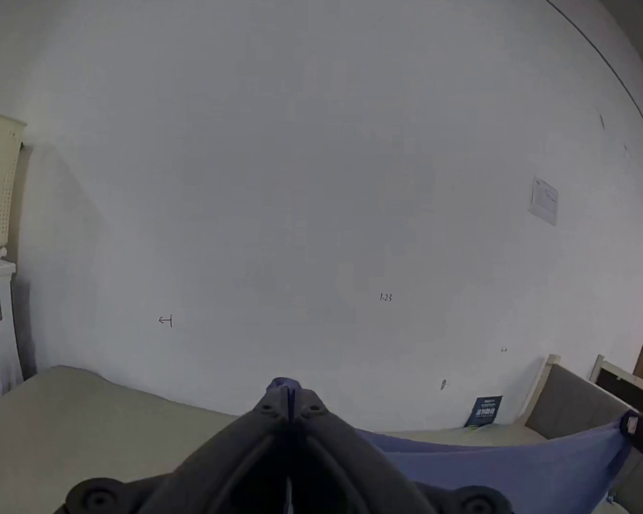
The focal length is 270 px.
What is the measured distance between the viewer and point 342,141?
75.2 cm

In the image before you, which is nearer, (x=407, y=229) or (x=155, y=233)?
(x=155, y=233)

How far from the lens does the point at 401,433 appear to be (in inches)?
33.49

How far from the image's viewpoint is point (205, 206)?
70.7 cm

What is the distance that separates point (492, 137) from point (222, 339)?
1161mm

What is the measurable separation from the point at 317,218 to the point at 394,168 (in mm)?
281

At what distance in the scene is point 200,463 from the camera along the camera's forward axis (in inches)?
2.12

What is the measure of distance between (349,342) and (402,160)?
0.577 m

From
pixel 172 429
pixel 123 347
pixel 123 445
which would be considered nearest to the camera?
pixel 123 445

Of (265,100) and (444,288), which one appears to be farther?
(444,288)

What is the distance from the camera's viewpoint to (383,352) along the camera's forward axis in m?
0.832

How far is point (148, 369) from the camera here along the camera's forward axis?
71.0 cm

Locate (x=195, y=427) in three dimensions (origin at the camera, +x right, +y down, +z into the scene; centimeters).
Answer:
(-35.7, 49.3, 62.8)

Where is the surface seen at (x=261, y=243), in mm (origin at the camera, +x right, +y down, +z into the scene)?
(-164, -40, 742)

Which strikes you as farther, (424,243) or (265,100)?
(424,243)

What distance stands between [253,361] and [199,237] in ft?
1.316

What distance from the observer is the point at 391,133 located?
2.539 feet

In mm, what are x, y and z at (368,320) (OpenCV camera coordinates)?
(146, 192, 813)

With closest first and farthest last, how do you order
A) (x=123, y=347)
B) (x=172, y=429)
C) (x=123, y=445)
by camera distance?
(x=123, y=445)
(x=172, y=429)
(x=123, y=347)

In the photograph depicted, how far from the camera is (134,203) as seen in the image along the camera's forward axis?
66.9 cm

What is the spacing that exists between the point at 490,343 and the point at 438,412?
1.106ft

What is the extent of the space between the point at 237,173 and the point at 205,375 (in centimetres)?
61.6

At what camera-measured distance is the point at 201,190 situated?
27.57 inches
